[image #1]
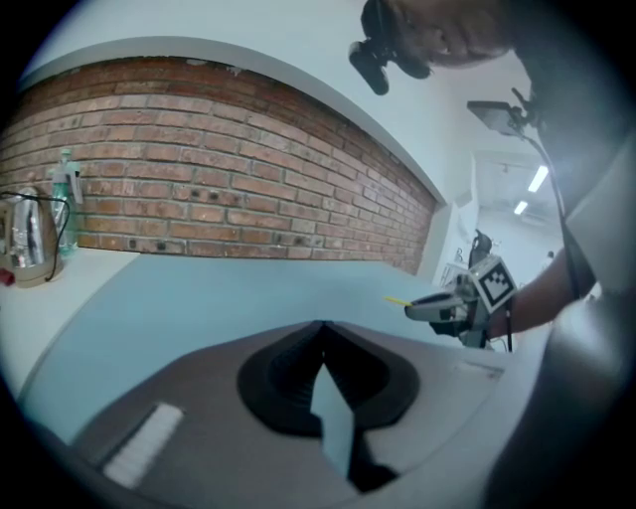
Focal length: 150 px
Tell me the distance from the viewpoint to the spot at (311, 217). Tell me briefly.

61.6 centimeters from the camera.

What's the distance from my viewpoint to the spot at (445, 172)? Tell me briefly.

Approximately 99.9 centimeters.

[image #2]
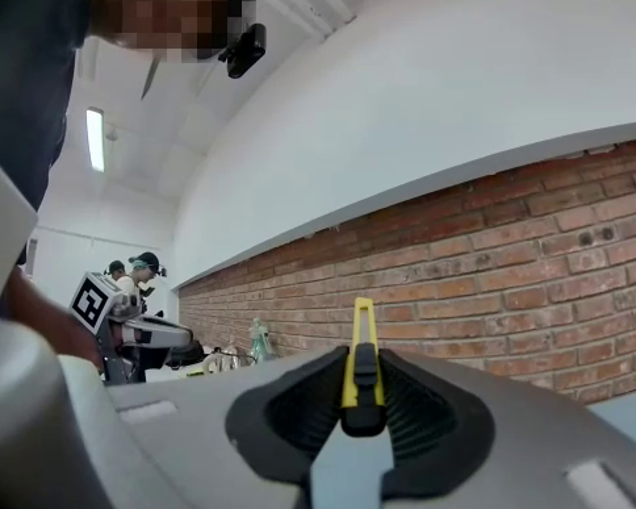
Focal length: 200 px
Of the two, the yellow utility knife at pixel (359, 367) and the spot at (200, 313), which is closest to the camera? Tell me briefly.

The yellow utility knife at pixel (359, 367) is nearer the lens.

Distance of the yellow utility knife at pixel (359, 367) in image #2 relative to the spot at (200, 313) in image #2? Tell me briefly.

The distance is about 241.8 centimeters.

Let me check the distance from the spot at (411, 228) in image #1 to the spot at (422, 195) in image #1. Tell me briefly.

It comes to 32.5 centimeters.

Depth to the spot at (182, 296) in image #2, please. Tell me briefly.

Maybe 286.9 centimeters.

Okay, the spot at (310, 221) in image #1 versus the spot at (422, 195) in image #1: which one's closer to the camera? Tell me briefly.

The spot at (310, 221) in image #1 sits closer.

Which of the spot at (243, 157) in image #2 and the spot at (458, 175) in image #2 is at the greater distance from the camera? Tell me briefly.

Probably the spot at (243, 157) in image #2.

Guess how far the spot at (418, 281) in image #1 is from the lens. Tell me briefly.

Somewhere near 68.9 centimeters.

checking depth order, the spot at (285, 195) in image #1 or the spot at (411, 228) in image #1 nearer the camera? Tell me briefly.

I'd say the spot at (285, 195) in image #1.

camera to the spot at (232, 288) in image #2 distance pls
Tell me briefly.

It's roughly 142.2 centimeters from the lens.

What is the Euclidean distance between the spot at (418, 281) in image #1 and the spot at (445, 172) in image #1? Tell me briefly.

Around 108.0 centimeters.

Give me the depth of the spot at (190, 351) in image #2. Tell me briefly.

Maybe 123.8 centimeters.

